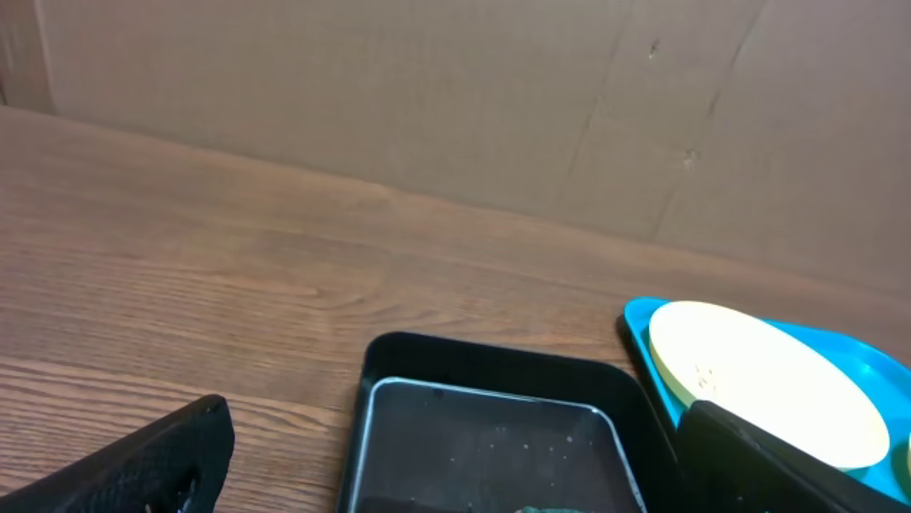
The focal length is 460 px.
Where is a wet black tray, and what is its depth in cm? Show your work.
Pixel: (498, 429)
Edges: (355, 423), (658, 423)
Size in pixels = 658 - 355 = 303 px
Real size ~ 19.1 cm
Depth = focal length * real size / size in pixels = 460 * 19.1 / 303 = 29.0 cm
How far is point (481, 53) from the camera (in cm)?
53.3
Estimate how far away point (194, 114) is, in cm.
56.5
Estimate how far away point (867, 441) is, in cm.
35.0
